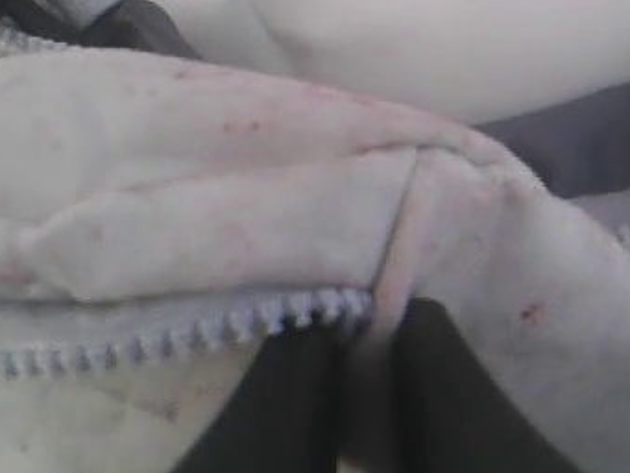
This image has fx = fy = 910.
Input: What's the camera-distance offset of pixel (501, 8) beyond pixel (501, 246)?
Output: 83 millimetres.
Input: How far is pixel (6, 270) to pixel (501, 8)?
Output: 134 millimetres.
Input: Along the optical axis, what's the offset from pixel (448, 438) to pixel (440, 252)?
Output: 35 millimetres.
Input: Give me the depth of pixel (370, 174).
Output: 117 millimetres.
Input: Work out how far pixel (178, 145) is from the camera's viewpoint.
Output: 123 millimetres.
